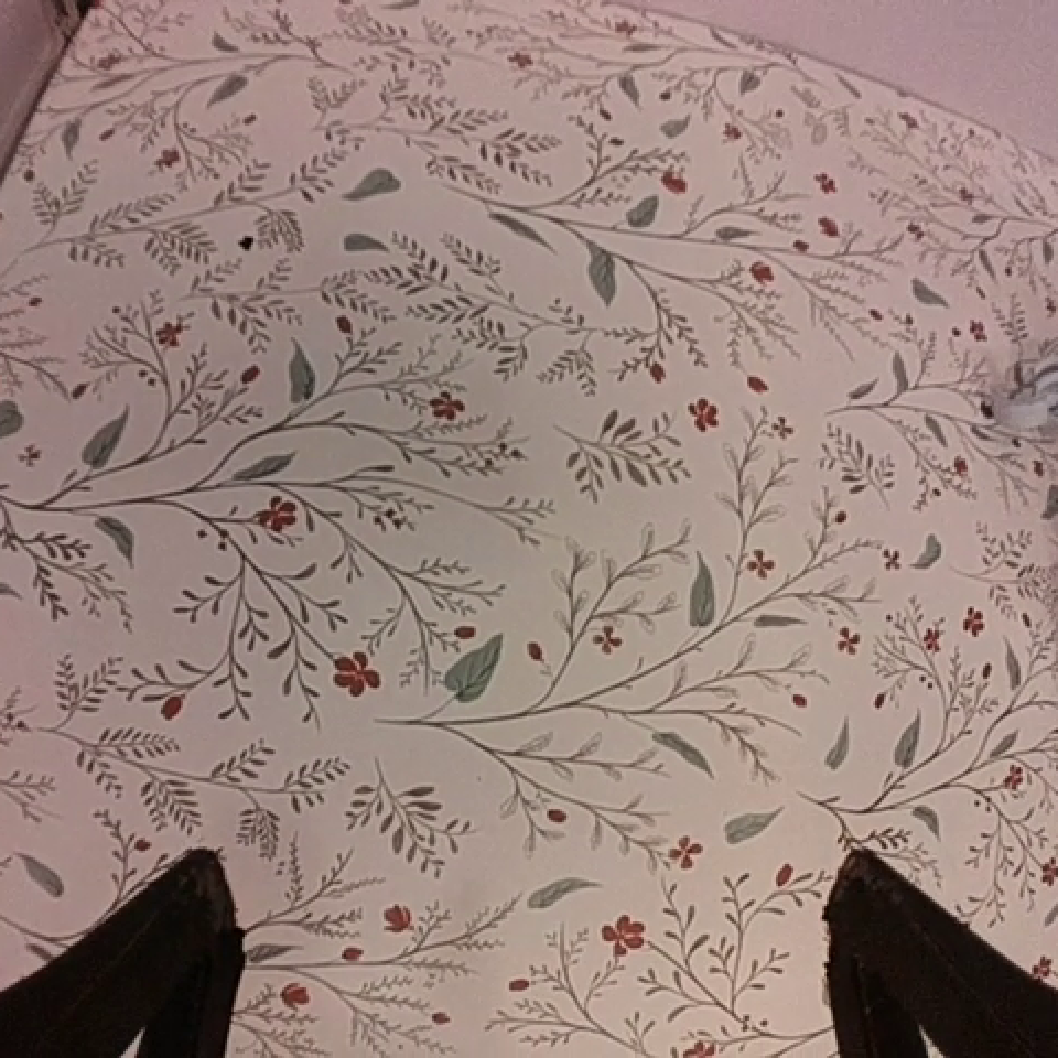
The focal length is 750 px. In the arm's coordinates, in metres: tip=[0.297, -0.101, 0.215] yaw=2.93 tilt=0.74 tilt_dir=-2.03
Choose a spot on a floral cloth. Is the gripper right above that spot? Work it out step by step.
Floral cloth: pixel (474, 505)
Going straight down, the gripper lands at: (421, 786)
Offset right in the picture ≈ 0.021 m
Offset up in the picture ≈ 0.121 m
Picture right, in the arm's axes = (cos(yaw), sin(yaw)) = (cos(2.93), sin(2.93)) = (-0.978, 0.210)
Picture up, in the arm's axes = (-sin(yaw), cos(yaw)) = (-0.210, -0.978)
Move = offset right * picture right + offset up * picture up = 0.021 * (-0.978, 0.210) + 0.121 * (-0.210, -0.978) = (-0.046, -0.114) m
Goal = tip + move = (0.297, -0.101) + (-0.046, -0.114) = (0.251, -0.215) m
Length of the move = sqrt((-0.046)^2 + (-0.114)^2) = 0.123 m
Lined up (within 0.02 m)? 0.123 >= 0.02, so no
